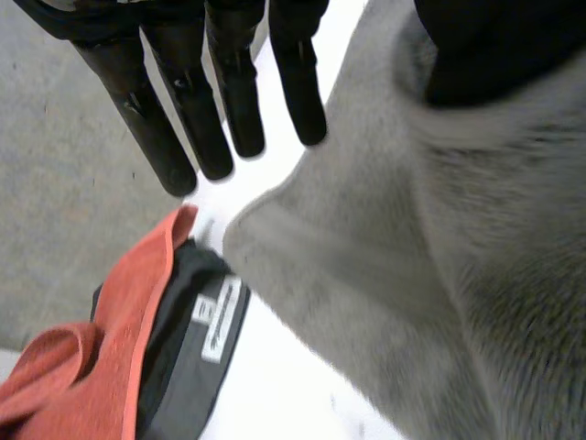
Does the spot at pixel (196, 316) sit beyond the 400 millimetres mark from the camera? nope
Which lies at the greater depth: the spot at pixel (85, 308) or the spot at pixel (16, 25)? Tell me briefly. It would be the spot at pixel (85, 308).
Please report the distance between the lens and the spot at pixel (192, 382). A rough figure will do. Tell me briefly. The camera is 274 millimetres from the spot at pixel (192, 382).
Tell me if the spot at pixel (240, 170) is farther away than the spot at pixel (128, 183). nope
